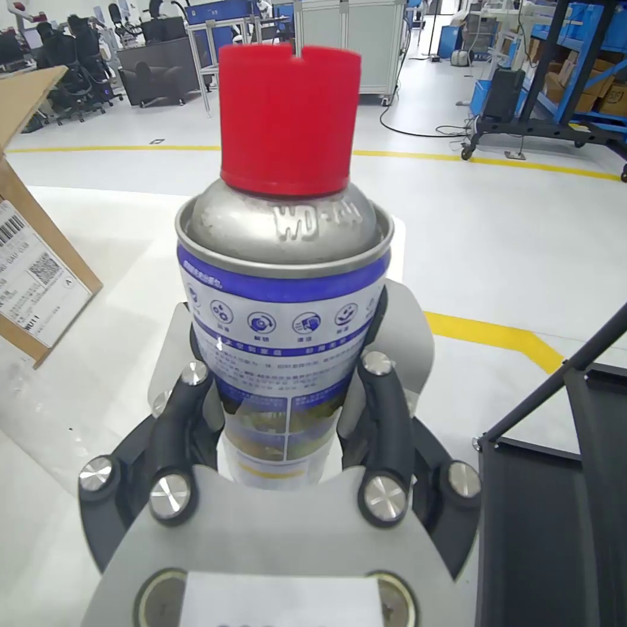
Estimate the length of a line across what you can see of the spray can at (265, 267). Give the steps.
Real span ≈ 5.2 cm
Endpoints: (180, 267), (386, 267)
Span in the image = 386 − 180 = 206 px
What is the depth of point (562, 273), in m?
1.071
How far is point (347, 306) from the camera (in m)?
0.071
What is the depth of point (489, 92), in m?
1.632
